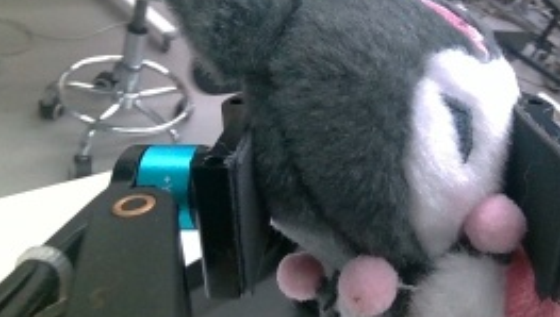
Q: distance from camera to the grey-and-white plush toy at 390,175 in mm?
A: 83
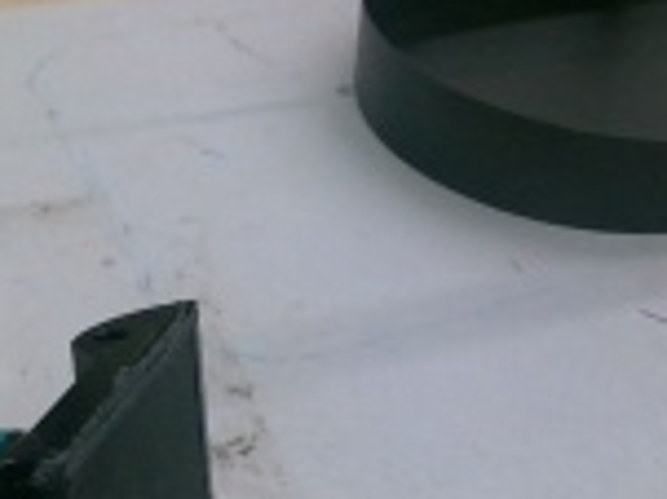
Q: distance from camera to point 523,90 in mm?
A: 332
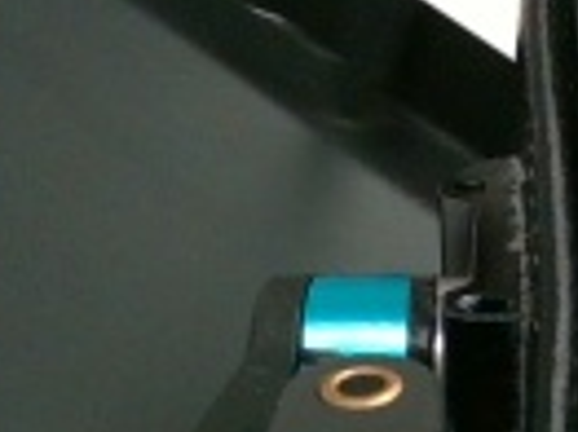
Q: distance from camera to point 63,81 in mm?
A: 214
